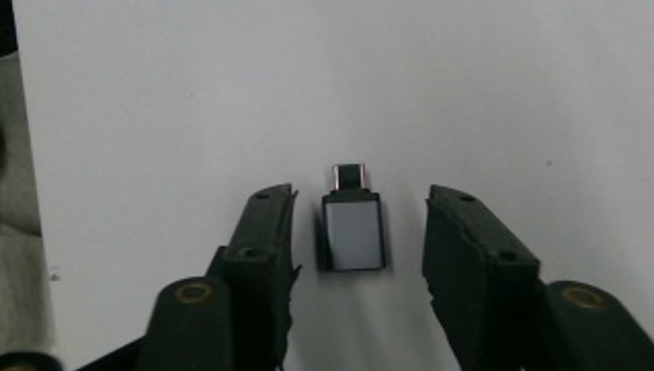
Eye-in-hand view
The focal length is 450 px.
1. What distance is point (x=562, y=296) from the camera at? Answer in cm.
6.5 cm
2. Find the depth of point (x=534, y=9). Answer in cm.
13.0 cm
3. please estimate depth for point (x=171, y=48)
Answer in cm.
12.7 cm
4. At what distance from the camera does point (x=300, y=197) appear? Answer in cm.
11.7 cm
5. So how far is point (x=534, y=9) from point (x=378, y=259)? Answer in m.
0.087 m
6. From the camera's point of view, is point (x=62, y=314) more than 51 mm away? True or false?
true
